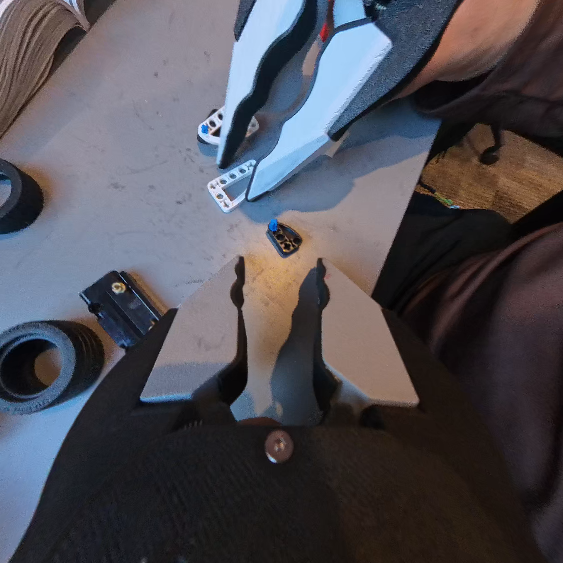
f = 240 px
[request] I'd like to know the distance between the blue pin near column 273, row 225 and the panel near column 230, row 190. Use cm.
[reply] Looks like 4.4 centimeters.
[request] How much distance separates the camera from the panel near column 230, row 190? Use cm.
[reply] Approximately 16.6 centimeters.
[request] How far does the surface at column 350, row 379 lie from the point of view of this shot? Use cm.
[reply] It's roughly 6.7 centimeters from the lens.
[request] From where the camera sits, does the surface at column 541, row 196 lie nearer than the surface at column 281, row 421?
[reply] nope
[request] Compared with the surface at column 258, row 215, is the surface at column 153, row 477 closer to the camera?
[reply] yep
[request] What's the z-distance of the blue pin near column 273, row 225 from the camera? Use cm.
[reply] Maybe 15.2 centimeters.
